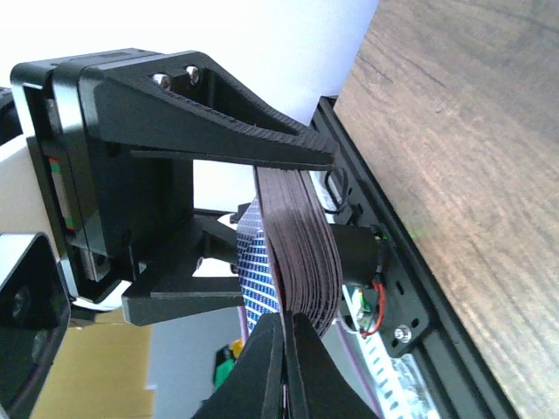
distance camera to the spot at pixel (472, 381) (centimeters)	25.1
distance camera to the spot at pixel (108, 199) (centimeters)	12.2
measured depth of the spot at pixel (388, 216) (centimeters)	36.0
farther one between the spot at pixel (381, 291) and the spot at pixel (440, 350)	spot at pixel (381, 291)
which nearer the spot at pixel (470, 113) or the spot at pixel (287, 66)	spot at pixel (470, 113)
